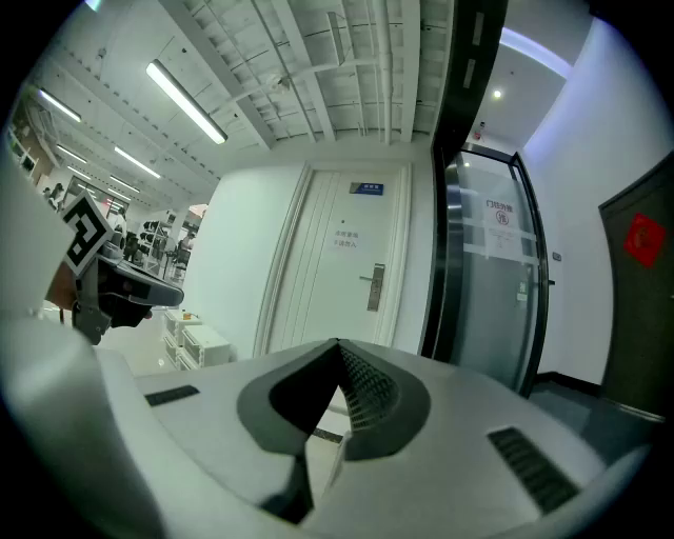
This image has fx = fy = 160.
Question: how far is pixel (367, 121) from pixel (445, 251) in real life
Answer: Straight line: 1703 mm.

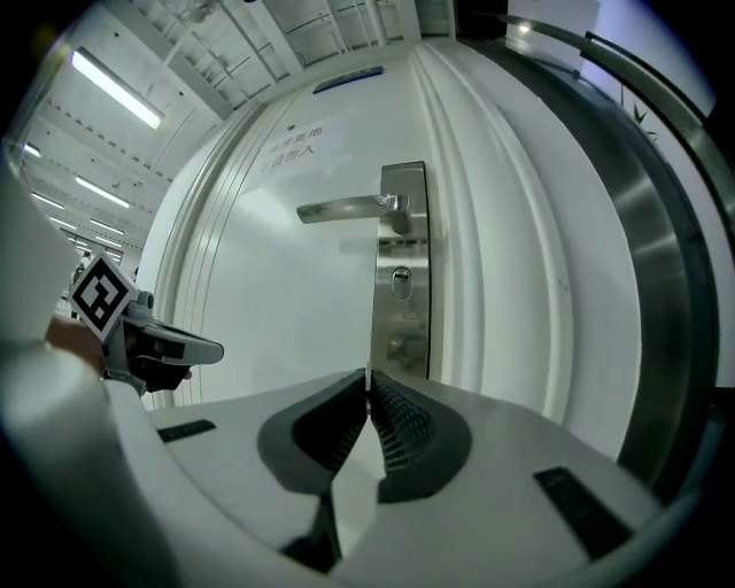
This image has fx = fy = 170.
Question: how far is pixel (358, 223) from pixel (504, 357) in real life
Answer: Straight line: 249 mm.

